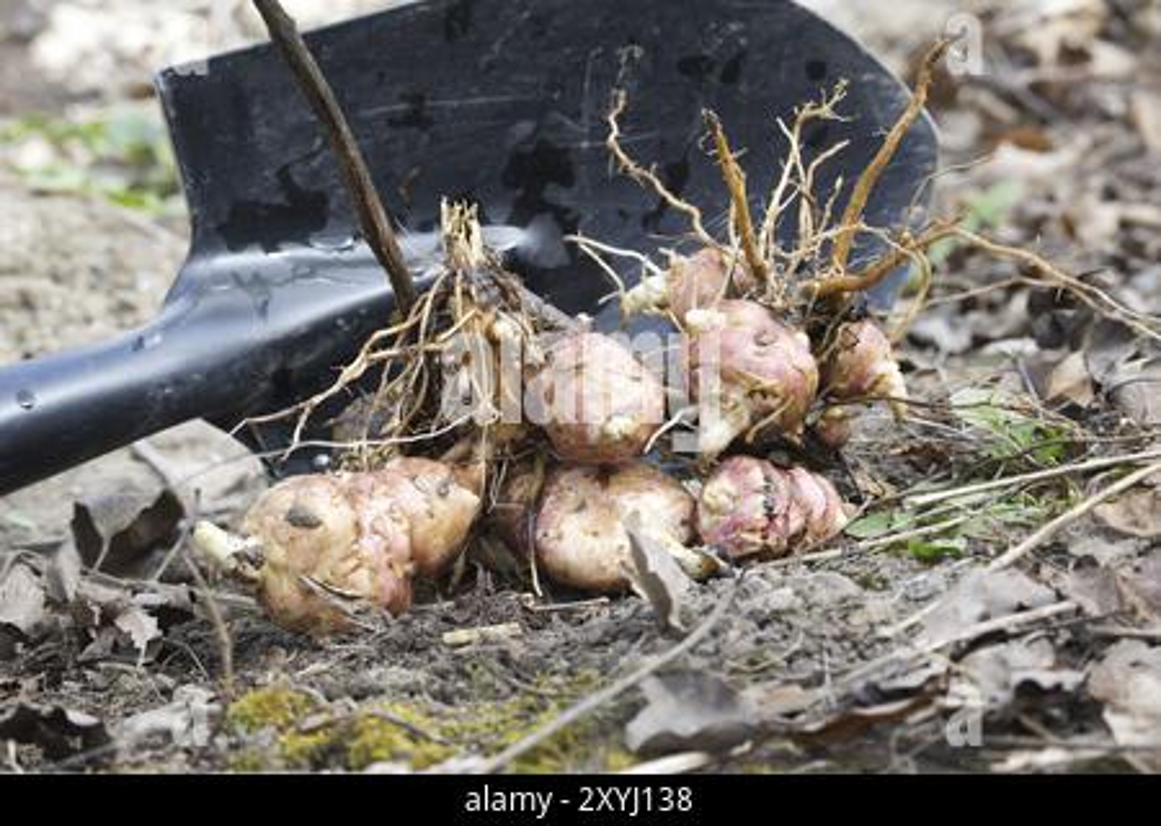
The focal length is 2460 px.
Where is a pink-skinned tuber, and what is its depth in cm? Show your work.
Position in the image: (349, 540)
Edges: (230, 571), (478, 502)
Size in pixels = sqrt((478 - 230)**2 + (571 - 502)**2) = 257 px
Physical size ~ 8.7 cm
Depth = focal length * physical size / size in pixels = 2460 * 8.7 / 257 = 83.3 cm
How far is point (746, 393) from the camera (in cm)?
84.6
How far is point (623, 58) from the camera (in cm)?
104.8
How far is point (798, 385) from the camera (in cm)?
85.0
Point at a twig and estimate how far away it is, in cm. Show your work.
Position in the image: (610, 690)
Edges: (478, 773), (741, 579)
Size in pixels = sqrt((741 - 478)**2 + (773 - 579)**2) = 327 px
Physical size ~ 9.6 cm
Depth = focal length * physical size / size in pixels = 2460 * 9.6 / 327 = 72.2 cm
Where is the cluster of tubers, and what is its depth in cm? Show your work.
Position in the image: (592, 419)
Edges: (225, 569), (937, 233)
Size in pixels = sqrt((937 - 225)**2 + (569 - 233)**2) = 787 px
Physical size ~ 27.3 cm
Depth = focal length * physical size / size in pixels = 2460 * 27.3 / 787 = 85.3 cm
